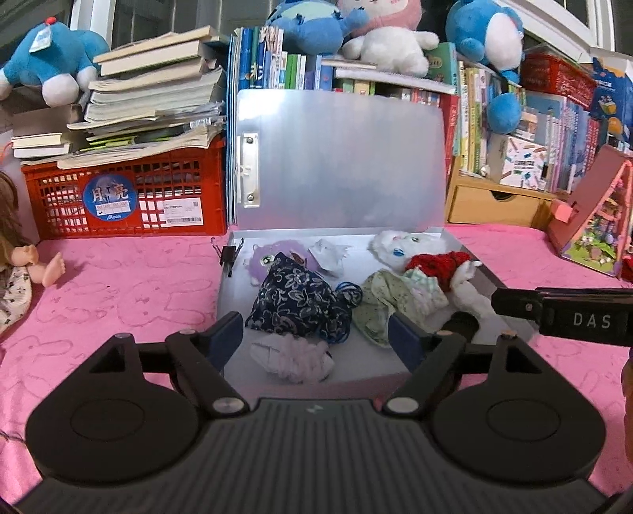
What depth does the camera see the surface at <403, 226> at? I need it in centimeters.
43.2 cm
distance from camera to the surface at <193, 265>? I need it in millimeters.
343 mm
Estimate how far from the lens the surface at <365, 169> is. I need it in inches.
15.9 in
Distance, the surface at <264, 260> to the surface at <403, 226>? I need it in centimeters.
23.1 cm
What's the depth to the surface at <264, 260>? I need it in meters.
0.300 m
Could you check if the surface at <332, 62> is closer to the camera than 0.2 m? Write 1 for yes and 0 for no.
0
